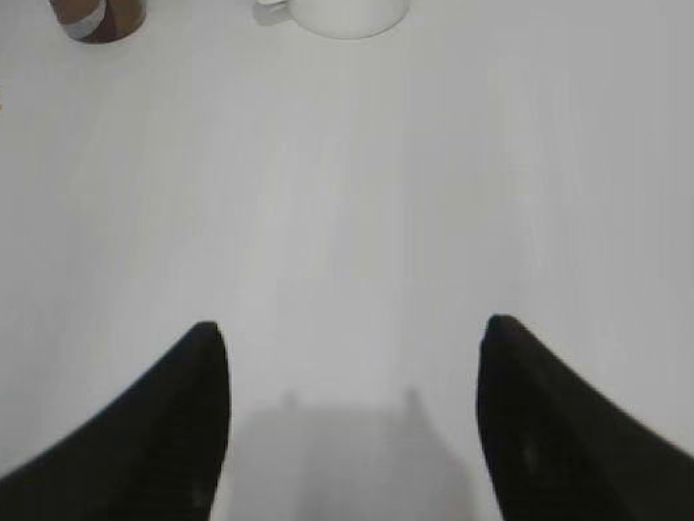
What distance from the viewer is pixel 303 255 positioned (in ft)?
1.129

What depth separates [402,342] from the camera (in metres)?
0.316

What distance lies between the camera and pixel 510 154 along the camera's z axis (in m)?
0.388

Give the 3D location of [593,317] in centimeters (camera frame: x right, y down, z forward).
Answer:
(12.5, 2.9, 32.6)

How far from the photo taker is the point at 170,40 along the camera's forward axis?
17.58 inches

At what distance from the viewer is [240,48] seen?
44.1 cm

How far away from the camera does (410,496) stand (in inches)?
10.86

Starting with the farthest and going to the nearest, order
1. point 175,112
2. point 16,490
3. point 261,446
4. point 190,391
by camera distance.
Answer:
point 175,112, point 261,446, point 190,391, point 16,490

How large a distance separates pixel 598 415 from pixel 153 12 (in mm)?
461

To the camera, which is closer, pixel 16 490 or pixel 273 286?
pixel 16 490

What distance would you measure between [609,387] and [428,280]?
9.9cm

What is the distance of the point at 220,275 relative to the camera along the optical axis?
0.337 metres

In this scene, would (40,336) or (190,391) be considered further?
(40,336)

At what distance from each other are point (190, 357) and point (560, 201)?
0.307 m

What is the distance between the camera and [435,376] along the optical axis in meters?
0.306

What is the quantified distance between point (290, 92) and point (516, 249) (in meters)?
0.179

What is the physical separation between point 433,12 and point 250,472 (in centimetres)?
34.5

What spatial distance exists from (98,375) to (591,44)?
381 millimetres

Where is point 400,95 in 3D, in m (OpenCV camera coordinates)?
(0.035, -0.108, 0.416)

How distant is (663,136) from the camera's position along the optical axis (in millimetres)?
399

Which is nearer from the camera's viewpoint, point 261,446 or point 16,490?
point 16,490

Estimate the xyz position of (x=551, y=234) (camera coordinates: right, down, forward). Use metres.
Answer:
(0.113, -0.014, 0.355)

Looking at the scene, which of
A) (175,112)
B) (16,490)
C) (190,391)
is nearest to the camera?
(16,490)
